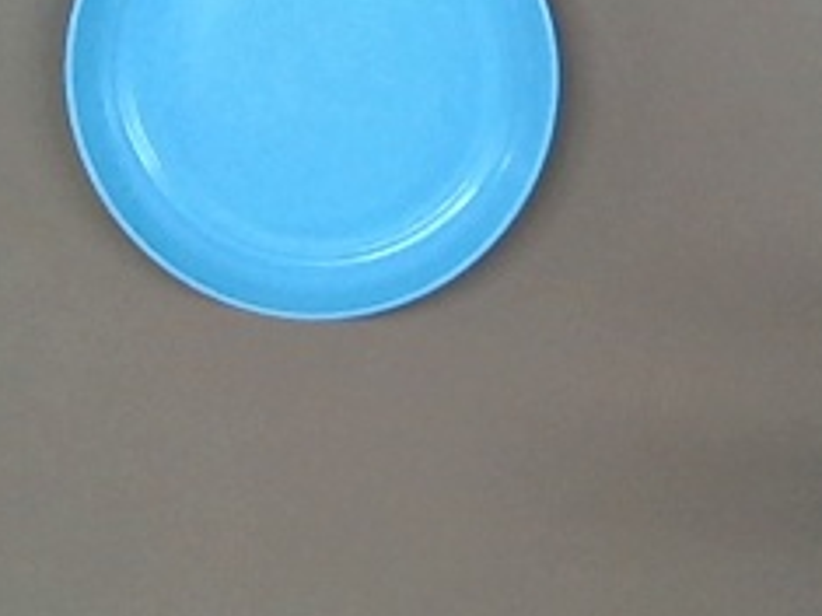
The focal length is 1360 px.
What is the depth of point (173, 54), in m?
0.56
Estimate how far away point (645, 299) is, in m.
0.58
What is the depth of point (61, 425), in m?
0.60
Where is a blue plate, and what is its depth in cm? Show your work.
Position in the image: (313, 54)
Opposite edges: (68, 73), (557, 73)
Size in pixels = 557 - 68 = 489 px
Real size ~ 20.0 cm
Depth = focal length * real size / size in pixels = 1360 * 20.0 / 489 = 55.6 cm
